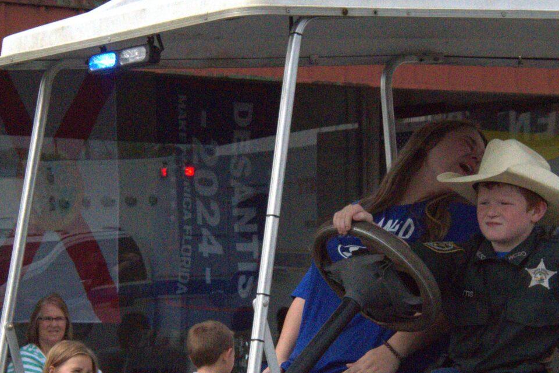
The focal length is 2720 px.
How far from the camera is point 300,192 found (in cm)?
1781

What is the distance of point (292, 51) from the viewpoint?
6923 mm

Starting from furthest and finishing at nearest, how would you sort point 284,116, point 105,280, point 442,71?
point 105,280, point 442,71, point 284,116

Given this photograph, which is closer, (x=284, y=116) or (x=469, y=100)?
(x=284, y=116)

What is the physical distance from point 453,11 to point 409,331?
3.25 ft

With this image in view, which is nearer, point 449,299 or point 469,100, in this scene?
point 449,299

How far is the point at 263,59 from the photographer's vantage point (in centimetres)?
896

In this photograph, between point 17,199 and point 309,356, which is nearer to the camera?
point 309,356

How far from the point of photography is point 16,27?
1389cm

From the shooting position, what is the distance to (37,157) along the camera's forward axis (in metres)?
8.12

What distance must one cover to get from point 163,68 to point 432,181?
0.99 meters

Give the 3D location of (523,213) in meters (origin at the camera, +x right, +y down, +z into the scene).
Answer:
(0.70, 0.08, 7.85)

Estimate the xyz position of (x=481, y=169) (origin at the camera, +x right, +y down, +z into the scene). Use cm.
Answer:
(59, -5, 794)

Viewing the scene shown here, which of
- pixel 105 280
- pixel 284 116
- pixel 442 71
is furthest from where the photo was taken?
pixel 105 280

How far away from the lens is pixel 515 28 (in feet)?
27.2

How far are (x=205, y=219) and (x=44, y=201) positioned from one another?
4.46ft

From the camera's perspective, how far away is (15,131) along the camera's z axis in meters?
16.3

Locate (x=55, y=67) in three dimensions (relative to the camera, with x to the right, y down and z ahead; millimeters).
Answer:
(-670, -357, 8162)

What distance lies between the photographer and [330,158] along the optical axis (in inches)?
712

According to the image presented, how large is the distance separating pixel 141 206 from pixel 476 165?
27.6 ft

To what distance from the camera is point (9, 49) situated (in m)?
8.13

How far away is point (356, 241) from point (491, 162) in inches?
30.3

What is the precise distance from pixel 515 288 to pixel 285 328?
1.42m
